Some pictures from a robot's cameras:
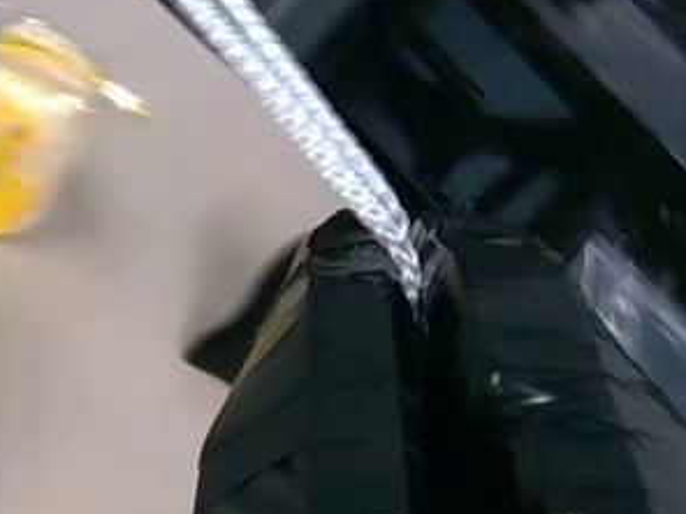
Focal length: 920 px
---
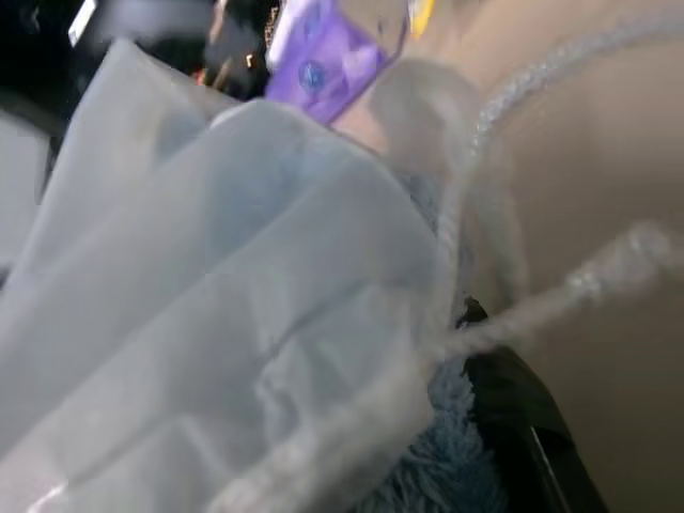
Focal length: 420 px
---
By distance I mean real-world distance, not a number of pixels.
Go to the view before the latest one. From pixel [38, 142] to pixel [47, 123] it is 0.9 cm.
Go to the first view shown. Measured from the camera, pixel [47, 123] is 34.8 cm away.
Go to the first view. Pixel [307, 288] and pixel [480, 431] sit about 1.8 cm from each other.
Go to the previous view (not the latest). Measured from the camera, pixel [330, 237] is 8.5 cm away.
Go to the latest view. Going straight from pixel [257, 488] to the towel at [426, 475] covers 2.6 cm.
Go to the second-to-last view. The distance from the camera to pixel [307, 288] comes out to 7.4 cm.
